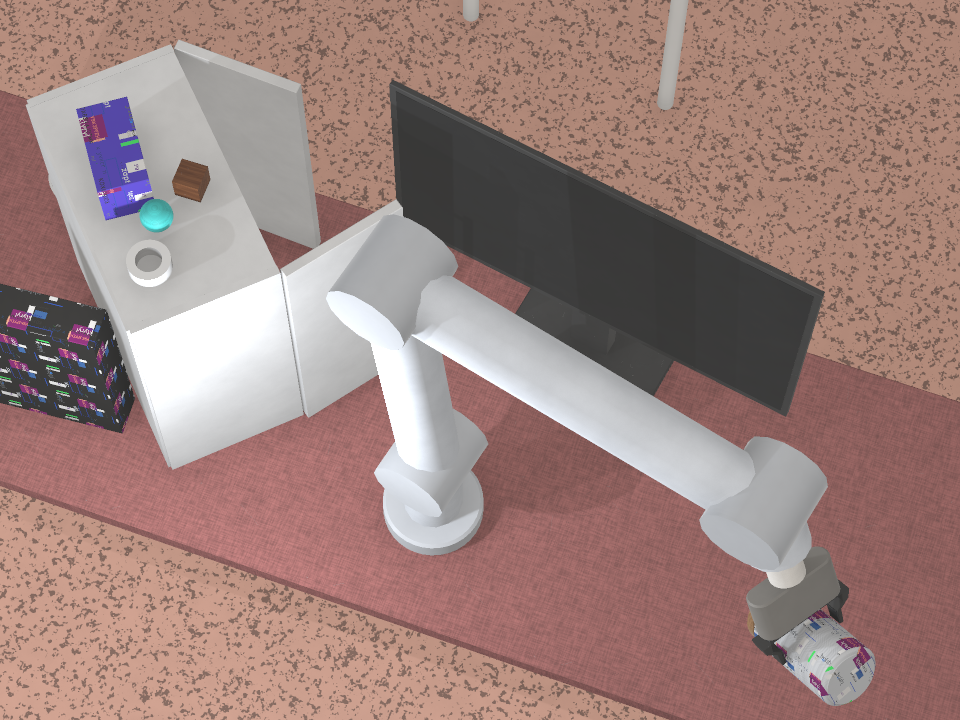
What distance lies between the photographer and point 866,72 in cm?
423.8

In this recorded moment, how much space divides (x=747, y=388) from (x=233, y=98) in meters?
0.748

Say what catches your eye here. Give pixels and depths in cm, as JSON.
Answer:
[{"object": "cube", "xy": [191, 180], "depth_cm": 288.1}, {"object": "monitor", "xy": [601, 259], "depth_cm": 302.0}]

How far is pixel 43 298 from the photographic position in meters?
3.019

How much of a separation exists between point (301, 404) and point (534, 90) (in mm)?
1173

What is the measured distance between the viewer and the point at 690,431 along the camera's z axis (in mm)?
2634

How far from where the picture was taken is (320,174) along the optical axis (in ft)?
13.627

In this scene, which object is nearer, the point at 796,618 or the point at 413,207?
the point at 796,618

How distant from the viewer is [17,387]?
3192mm

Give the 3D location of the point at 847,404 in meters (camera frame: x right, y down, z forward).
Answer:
(0.492, 0.060, 3.267)

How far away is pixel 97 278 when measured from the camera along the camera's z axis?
2994mm

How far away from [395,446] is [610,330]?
0.375m

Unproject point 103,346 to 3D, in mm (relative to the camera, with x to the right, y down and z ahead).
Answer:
(-470, -17, 3041)

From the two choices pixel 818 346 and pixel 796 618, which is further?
pixel 818 346

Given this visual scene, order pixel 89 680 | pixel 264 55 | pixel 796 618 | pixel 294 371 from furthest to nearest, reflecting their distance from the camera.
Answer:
1. pixel 264 55
2. pixel 89 680
3. pixel 294 371
4. pixel 796 618

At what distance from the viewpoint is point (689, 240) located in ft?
9.369

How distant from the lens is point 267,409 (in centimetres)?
319.2

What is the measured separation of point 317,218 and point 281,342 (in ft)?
1.028
